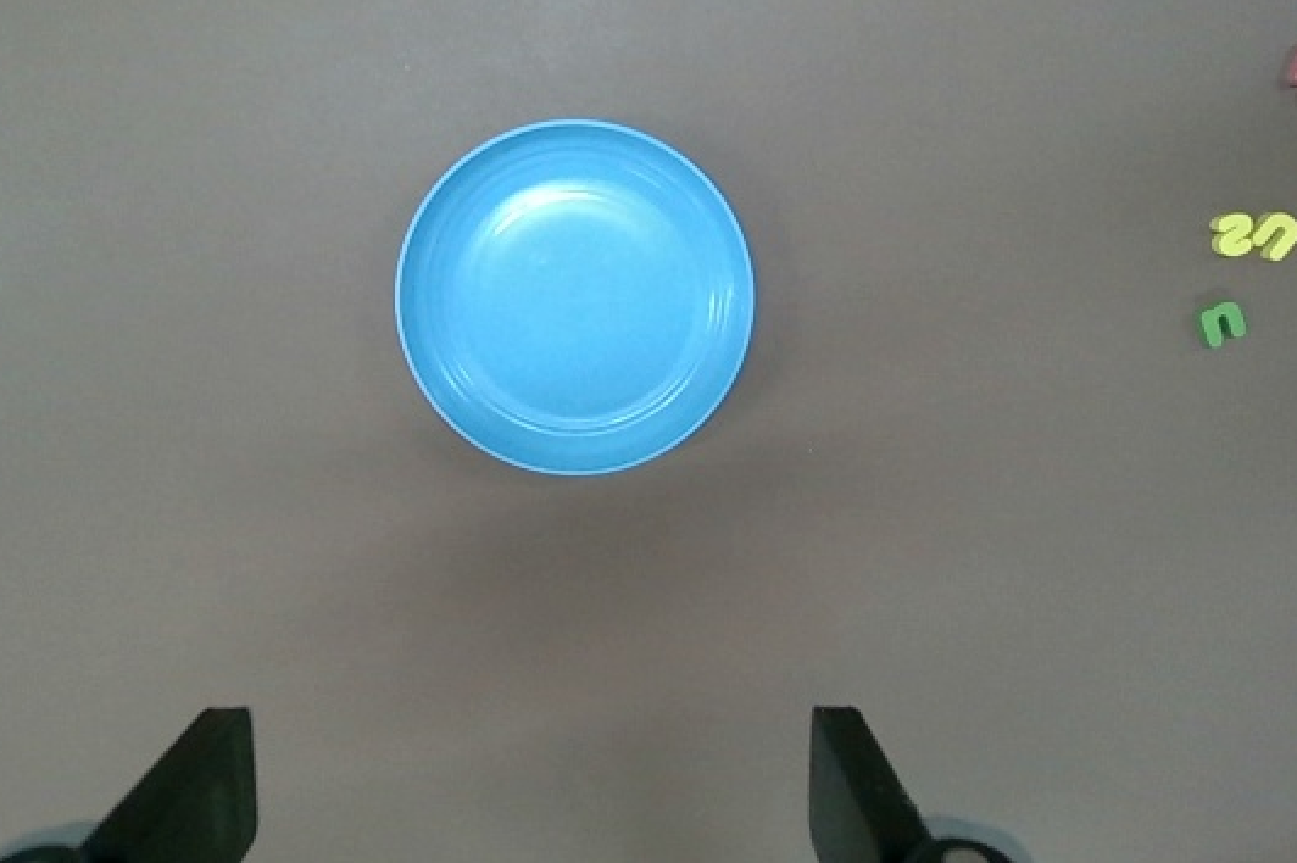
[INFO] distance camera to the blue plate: 21.0 inches
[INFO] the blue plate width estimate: 7.7 inches
